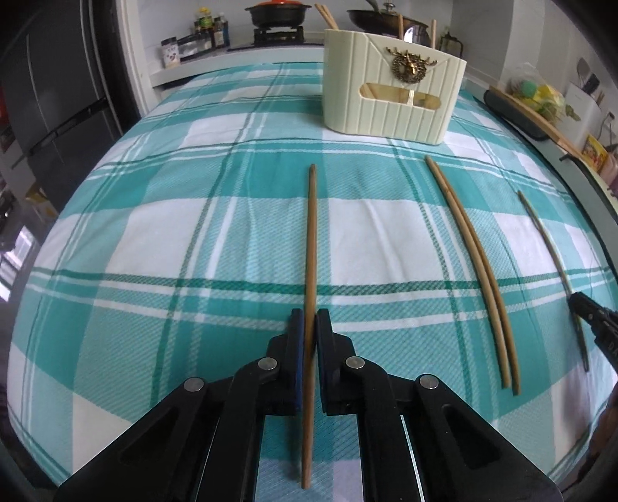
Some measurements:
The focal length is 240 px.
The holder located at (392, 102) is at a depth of 21 centimeters.
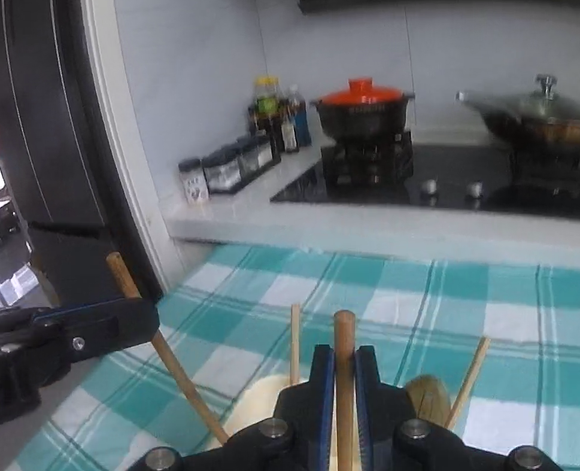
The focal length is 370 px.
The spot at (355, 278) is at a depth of 57 centimeters.
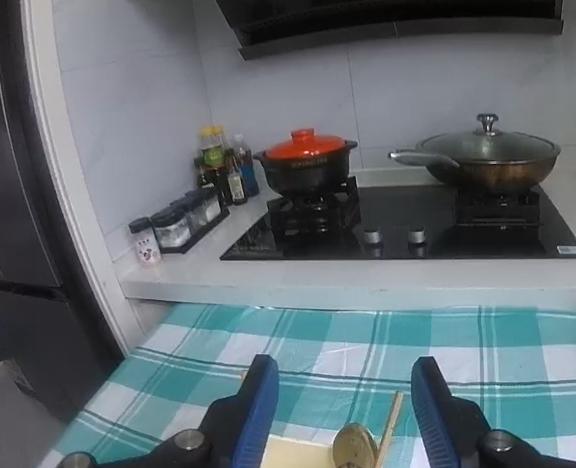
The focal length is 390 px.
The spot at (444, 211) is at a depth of 84 centimeters.
